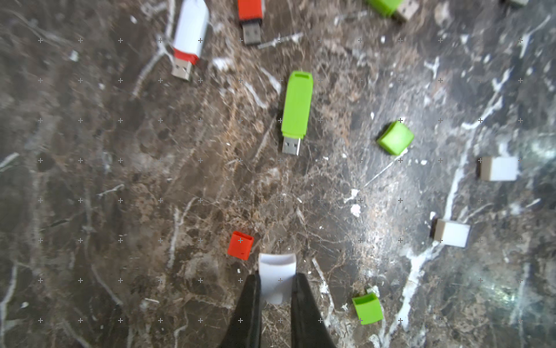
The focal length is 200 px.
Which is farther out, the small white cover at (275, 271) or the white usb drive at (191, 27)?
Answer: the white usb drive
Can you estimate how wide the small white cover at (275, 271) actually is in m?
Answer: 0.015 meters
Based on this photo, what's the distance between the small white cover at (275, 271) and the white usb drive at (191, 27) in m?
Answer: 0.165 meters
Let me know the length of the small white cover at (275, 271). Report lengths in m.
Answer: 0.023 meters
